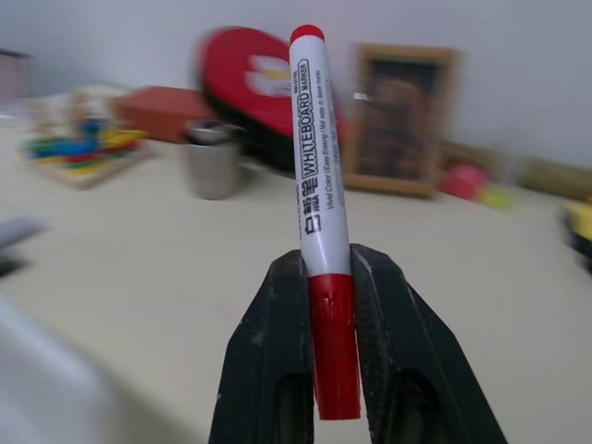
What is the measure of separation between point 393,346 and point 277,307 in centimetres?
2.3

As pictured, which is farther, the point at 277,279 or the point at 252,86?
the point at 252,86

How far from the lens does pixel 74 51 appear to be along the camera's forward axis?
0.87 m

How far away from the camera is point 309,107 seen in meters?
0.12

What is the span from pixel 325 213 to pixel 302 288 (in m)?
0.03

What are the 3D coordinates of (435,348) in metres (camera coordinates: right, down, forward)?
(0.025, 0.022, 0.063)

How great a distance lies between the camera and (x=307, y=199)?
0.345 feet

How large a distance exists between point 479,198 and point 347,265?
0.47 meters

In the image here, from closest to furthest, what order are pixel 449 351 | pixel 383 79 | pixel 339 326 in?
pixel 449 351, pixel 339 326, pixel 383 79

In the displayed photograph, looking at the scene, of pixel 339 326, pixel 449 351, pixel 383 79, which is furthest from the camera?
pixel 383 79

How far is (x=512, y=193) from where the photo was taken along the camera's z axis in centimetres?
50.9

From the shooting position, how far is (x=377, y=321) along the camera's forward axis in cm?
6.9

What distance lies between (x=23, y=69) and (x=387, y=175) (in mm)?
909

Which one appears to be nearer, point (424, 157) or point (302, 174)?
point (302, 174)

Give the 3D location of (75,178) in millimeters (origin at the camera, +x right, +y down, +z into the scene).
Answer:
(-278, -57, 463)

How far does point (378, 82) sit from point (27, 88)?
0.86 meters

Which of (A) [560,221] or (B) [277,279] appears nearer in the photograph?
(B) [277,279]

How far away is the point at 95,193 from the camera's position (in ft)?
1.50

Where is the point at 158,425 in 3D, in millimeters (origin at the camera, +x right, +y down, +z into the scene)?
(-83, 125, 225)

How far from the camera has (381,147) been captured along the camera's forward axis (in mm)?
475

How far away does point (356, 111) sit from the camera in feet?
1.54

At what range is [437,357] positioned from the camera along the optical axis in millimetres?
61

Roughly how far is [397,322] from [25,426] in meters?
0.26
